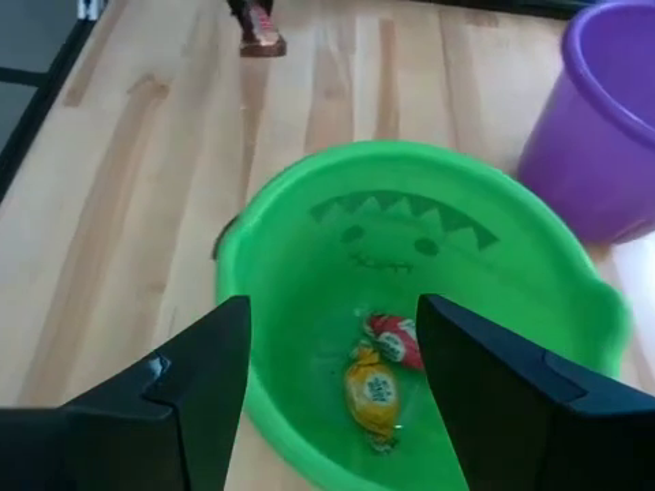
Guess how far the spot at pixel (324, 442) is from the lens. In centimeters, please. 25.2
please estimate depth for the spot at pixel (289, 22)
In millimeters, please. 485
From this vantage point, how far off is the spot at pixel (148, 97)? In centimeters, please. 40.3
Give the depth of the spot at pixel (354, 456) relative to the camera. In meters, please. 0.256
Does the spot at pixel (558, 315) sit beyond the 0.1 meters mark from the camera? Yes.
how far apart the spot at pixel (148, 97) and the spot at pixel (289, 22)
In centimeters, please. 18.4
